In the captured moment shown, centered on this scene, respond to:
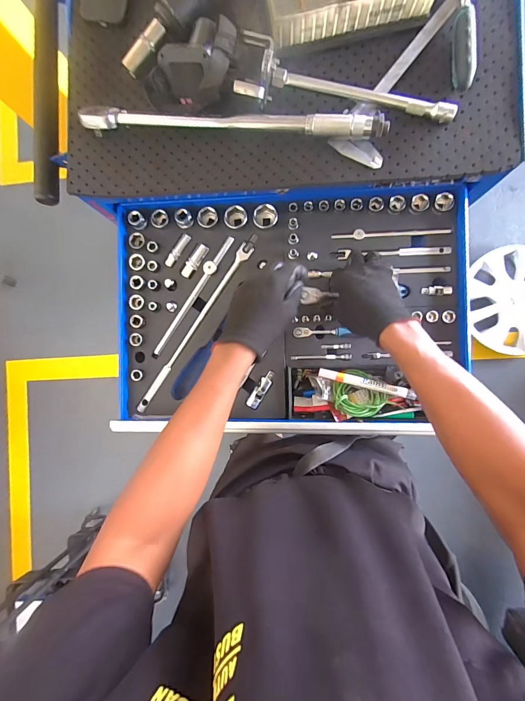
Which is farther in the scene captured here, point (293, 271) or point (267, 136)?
point (267, 136)

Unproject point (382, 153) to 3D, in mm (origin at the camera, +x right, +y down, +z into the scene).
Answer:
(176, -289, 481)

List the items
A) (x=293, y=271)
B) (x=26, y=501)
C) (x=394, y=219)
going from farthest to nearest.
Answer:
1. (x=26, y=501)
2. (x=394, y=219)
3. (x=293, y=271)

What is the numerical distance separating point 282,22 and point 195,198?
10.45 inches

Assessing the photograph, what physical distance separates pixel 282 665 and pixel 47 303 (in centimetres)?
225.8

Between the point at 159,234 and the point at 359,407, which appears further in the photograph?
the point at 159,234

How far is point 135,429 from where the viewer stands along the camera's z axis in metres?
0.595

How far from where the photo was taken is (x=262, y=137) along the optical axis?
50.0cm

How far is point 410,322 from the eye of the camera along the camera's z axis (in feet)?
1.421

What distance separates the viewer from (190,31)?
0.486 metres

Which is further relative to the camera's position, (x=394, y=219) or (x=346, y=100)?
(x=394, y=219)

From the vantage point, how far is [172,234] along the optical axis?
0.599 metres

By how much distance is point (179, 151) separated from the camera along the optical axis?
20.27 inches

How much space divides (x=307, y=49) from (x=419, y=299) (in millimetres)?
417

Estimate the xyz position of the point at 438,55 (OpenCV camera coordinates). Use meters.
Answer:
(0.249, -0.416, 0.463)

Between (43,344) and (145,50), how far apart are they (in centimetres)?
185.9

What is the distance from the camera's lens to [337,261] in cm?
57.1

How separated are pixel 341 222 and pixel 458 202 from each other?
0.184 metres

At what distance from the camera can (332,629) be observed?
0.144 metres

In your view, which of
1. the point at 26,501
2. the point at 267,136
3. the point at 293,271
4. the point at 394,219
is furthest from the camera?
the point at 26,501

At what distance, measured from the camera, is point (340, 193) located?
0.552 metres

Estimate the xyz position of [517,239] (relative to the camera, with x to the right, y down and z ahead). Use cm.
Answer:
(109.0, -47.4, 140.5)

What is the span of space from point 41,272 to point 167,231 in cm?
170.7
